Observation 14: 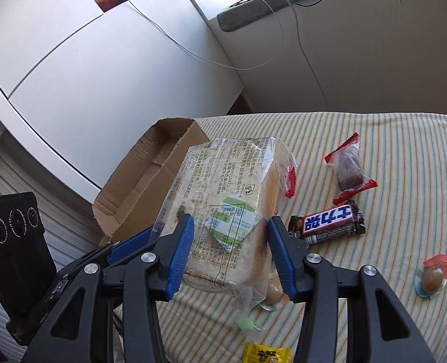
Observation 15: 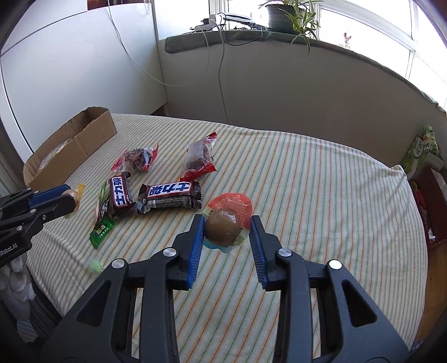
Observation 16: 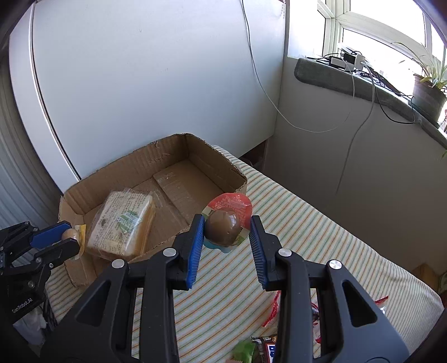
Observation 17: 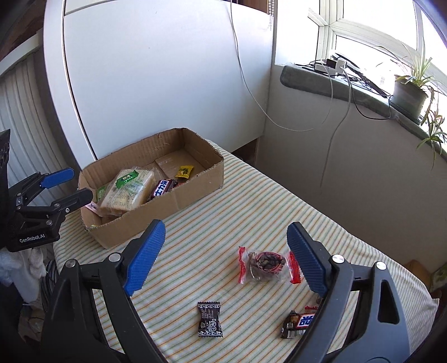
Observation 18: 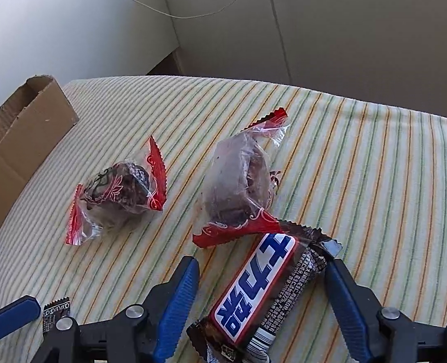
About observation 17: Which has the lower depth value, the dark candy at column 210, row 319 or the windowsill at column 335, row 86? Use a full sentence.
Weighing the dark candy at column 210, row 319 against the windowsill at column 335, row 86 for camera distance, the nearer is the dark candy.
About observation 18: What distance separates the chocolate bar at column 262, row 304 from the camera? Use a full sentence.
The distance from the camera to the chocolate bar at column 262, row 304 comes out to 9 centimetres.
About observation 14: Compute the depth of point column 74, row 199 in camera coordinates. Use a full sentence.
Point column 74, row 199 has a depth from the camera of 44 centimetres.
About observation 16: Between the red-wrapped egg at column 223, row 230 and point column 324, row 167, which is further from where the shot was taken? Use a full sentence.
As for point column 324, row 167 and the red-wrapped egg at column 223, row 230, the farther away is point column 324, row 167.
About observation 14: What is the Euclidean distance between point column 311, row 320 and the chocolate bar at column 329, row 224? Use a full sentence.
The 3D distance between point column 311, row 320 and the chocolate bar at column 329, row 224 comes to 15 centimetres.
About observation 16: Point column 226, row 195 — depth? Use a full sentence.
The camera sees point column 226, row 195 at a depth of 12 centimetres.
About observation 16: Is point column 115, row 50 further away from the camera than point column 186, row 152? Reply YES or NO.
NO
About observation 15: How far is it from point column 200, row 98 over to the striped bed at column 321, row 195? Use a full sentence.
The distance of point column 200, row 98 from the striped bed at column 321, row 195 is about 63 centimetres.
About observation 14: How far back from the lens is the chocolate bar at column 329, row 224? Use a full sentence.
The distance from the camera to the chocolate bar at column 329, row 224 comes out to 17 centimetres.
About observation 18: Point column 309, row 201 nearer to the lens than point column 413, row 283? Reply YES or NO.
NO
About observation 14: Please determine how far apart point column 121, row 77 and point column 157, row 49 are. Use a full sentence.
The 3D distance between point column 121, row 77 and point column 157, row 49 comes to 14 centimetres.
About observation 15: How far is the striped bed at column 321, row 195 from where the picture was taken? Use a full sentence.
The striped bed at column 321, row 195 sits 20 centimetres from the camera.
